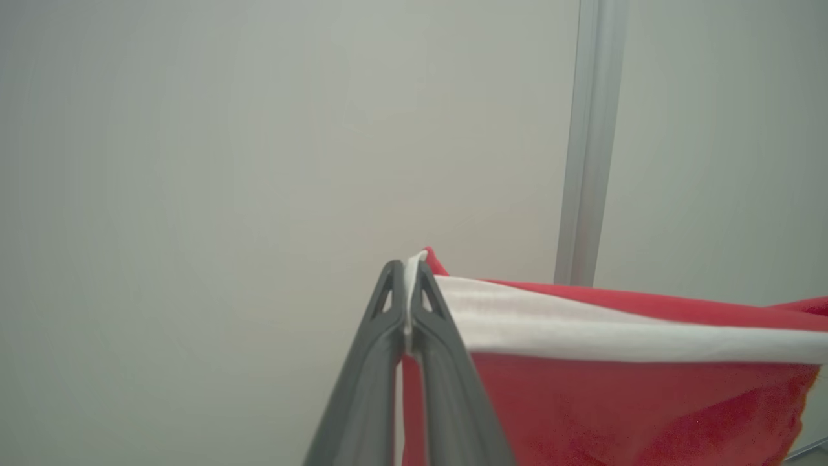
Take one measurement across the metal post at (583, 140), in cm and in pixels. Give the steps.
True size ≈ 4.8 cm
Edge pixels: (568, 139), (612, 143)
Size in pixels = √((612 - 568)² + (143 - 139)²) = 44 px
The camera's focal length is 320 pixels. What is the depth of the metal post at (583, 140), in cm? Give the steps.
Depth = focal length × true size / size in pixels = 320 × 4.8 / 44 = 34.9 cm
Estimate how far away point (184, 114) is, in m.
0.279
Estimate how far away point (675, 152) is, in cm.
36.5
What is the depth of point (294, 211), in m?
0.308
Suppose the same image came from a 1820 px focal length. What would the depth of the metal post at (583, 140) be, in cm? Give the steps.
Depth = focal length × true size / size in pixels = 1820 × 4.8 / 44 = 198.5 cm
